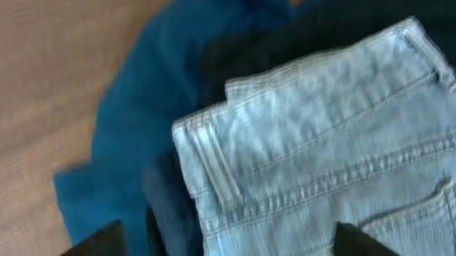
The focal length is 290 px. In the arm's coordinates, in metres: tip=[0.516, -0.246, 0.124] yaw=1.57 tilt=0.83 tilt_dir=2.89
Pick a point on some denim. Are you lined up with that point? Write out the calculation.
Denim: at (366, 146)
Where the gripper would land if lowered vertically: (200, 237)
Offset right in the image ≈ 0.092 m
Offset up in the image ≈ 0.051 m
Image right, in the arm's axes = (cos(yaw), sin(yaw)) = (cos(1.57), sin(1.57)) = (0.001, 1.000)
Image up, in the arm's axes = (-sin(yaw), cos(yaw)) = (-1.000, 0.001)
Move = offset right · image right + offset up · image up = 0.092 · (0.001, 1.000) + 0.051 · (-1.000, 0.001) = (-0.051, 0.092) m
Target = tip + move = (0.516, -0.246) + (-0.051, 0.092) = (0.465, -0.154) m
Length of the move = √((-0.051)² + 0.092²) = 0.105 m
Lined up (within 0.02 m)? 0.105 ≥ 0.02, so no
